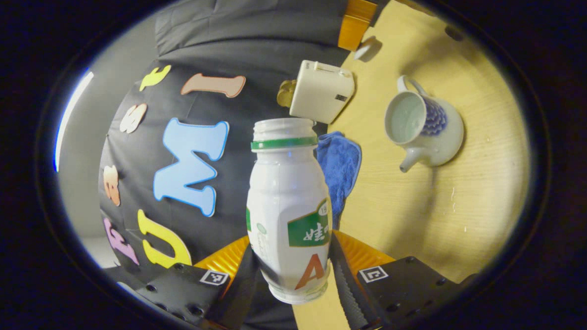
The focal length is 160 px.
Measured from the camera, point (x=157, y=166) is 19.3 inches away.
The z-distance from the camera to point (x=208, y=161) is 20.3 inches.
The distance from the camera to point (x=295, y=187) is 3.2 inches.
